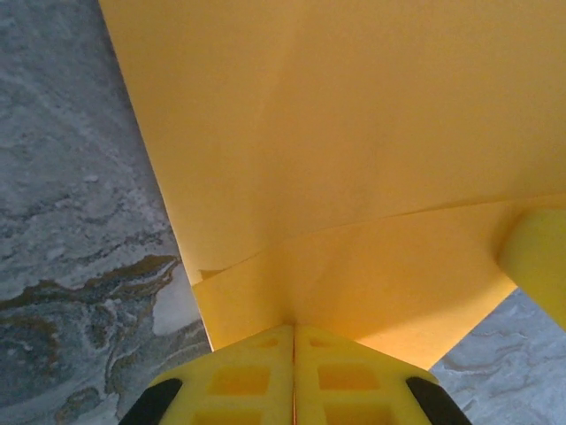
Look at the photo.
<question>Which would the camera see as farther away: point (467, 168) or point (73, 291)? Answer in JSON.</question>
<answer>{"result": "point (467, 168)"}</answer>
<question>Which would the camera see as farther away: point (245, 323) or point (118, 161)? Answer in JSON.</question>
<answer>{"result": "point (245, 323)"}</answer>
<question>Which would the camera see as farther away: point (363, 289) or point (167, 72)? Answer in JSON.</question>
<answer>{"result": "point (363, 289)"}</answer>
